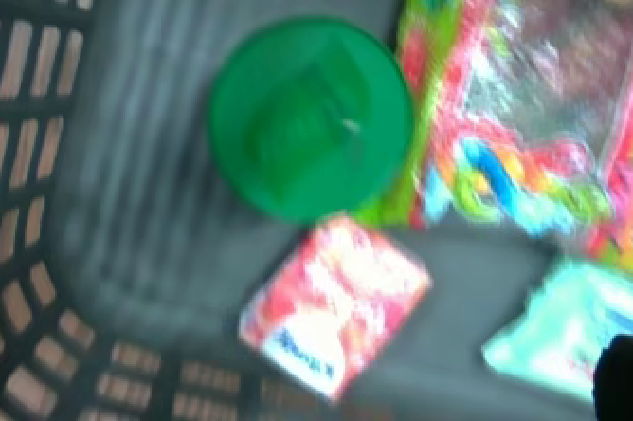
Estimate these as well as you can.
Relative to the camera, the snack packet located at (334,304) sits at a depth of 10.2 inches.
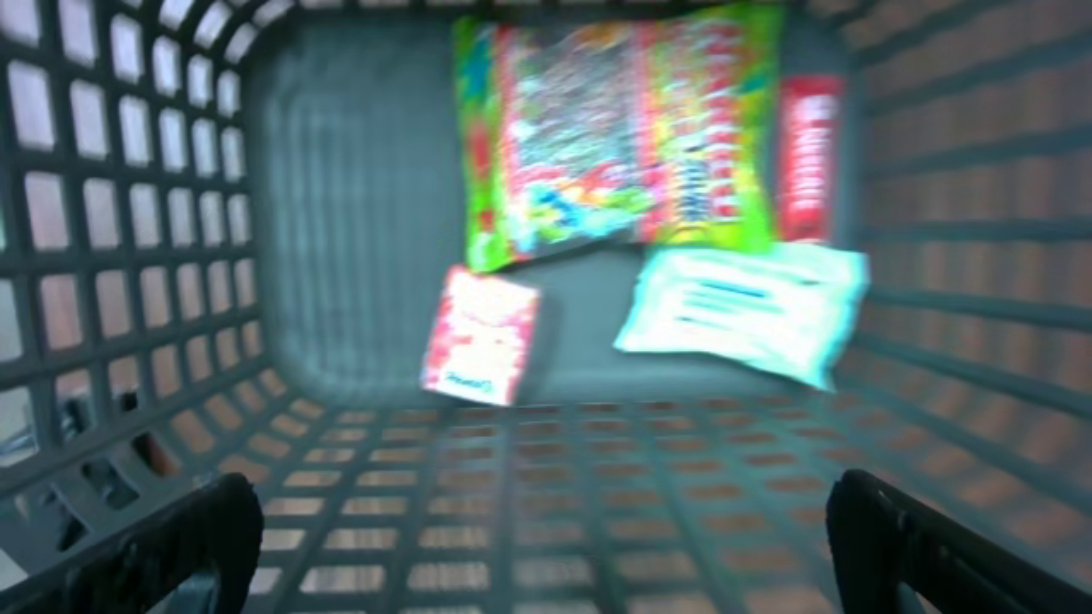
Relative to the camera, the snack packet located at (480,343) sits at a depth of 12.2 inches.
